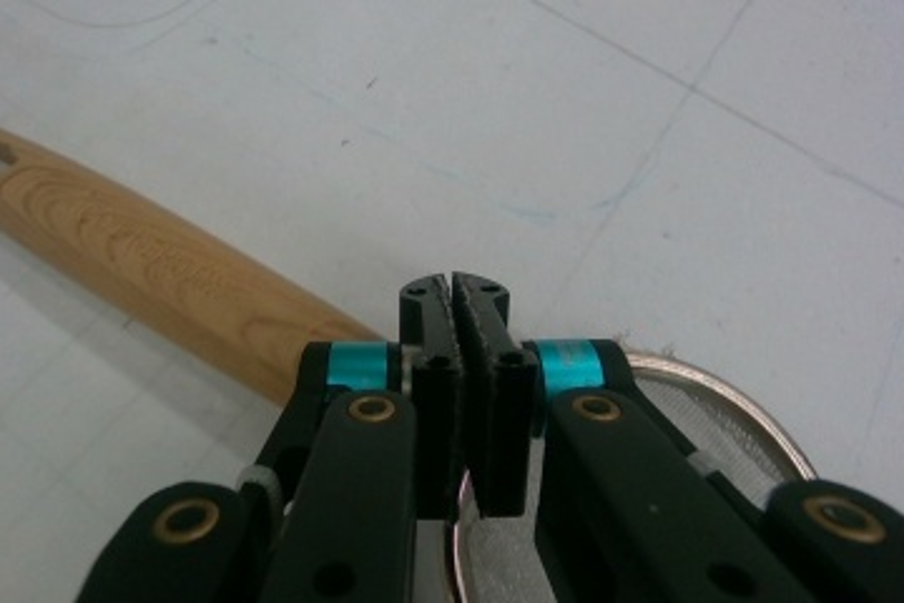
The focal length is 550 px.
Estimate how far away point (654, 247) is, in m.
0.140
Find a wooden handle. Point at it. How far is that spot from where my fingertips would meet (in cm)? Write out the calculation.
Where the fingertips would meet: at (433, 342), depth ≈ 11.2 cm
Wooden handle: at (159, 270), depth ≈ 11.6 cm
Ahead = object depth − fingertip depth = 11.6 − 11.2 = 0.4 cm
Right of the fingertips ≈ -5.8 cm
Down from the fingertips ≈ -1.5 cm
Total distance = √(ahead² + right² + down²) = √(0.4² + (-5.8)² + (-1.5)²) = 6.0 cm
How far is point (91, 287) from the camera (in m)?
0.121
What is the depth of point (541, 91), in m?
0.158
